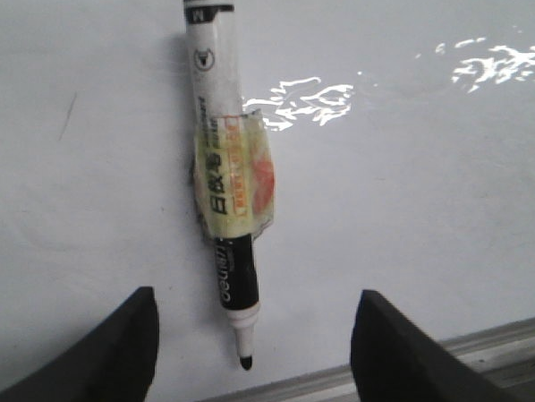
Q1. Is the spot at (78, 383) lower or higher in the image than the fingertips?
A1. Lower.

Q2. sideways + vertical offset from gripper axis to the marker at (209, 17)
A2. Left: 0.5 inches, up: 2.9 inches.

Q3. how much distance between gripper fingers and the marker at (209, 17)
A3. 3.4 inches.

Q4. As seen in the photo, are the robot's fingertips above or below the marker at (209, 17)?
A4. Below.

